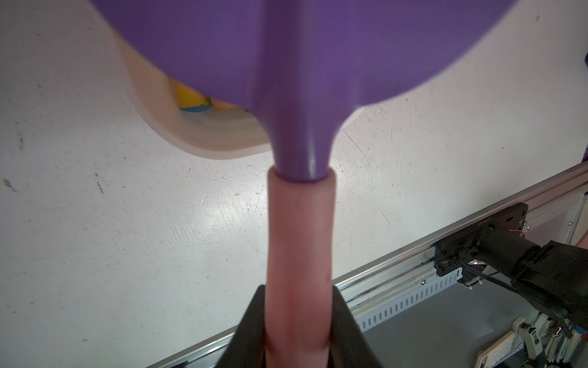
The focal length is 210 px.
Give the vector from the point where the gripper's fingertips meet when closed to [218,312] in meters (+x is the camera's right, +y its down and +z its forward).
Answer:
(-0.096, 0.103, 0.162)

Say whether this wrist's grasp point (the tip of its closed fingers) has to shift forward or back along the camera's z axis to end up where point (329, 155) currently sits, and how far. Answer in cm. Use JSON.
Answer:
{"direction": "back", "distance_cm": 3.1}

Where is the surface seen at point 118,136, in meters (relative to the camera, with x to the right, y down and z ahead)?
(-0.145, -0.035, 0.169)

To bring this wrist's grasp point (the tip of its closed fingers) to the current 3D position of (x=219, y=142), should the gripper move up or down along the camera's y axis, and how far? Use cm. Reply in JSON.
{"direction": "up", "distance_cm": 7.5}

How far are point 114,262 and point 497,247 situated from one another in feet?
1.692

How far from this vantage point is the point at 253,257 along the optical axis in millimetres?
247

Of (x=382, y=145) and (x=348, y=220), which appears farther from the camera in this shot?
(x=348, y=220)

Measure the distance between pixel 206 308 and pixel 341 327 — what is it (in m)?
0.241

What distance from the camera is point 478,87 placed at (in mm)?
264

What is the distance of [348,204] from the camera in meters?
0.264

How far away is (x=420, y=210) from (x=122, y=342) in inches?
16.17

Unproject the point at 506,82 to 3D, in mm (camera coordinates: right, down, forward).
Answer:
(283, -123, 275)

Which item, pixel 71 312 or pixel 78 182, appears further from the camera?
pixel 71 312

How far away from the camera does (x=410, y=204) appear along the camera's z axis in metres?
0.296

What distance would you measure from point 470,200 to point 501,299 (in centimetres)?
33.4

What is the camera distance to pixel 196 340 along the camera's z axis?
0.856 feet

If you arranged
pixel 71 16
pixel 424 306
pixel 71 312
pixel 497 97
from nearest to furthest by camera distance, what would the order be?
pixel 71 16
pixel 71 312
pixel 497 97
pixel 424 306

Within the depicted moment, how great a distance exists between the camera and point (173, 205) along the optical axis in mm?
200

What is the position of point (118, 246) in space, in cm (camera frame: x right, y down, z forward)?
(-16.9, 5.9, 19.7)

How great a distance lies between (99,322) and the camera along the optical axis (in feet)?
0.708

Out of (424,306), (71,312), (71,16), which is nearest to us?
(71,16)

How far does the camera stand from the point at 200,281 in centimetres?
23.6

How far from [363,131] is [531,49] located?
260mm

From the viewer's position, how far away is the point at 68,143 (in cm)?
16.1

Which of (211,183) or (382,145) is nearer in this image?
(211,183)

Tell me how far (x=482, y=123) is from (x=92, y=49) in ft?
1.415

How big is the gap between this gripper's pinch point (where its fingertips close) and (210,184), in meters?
0.145
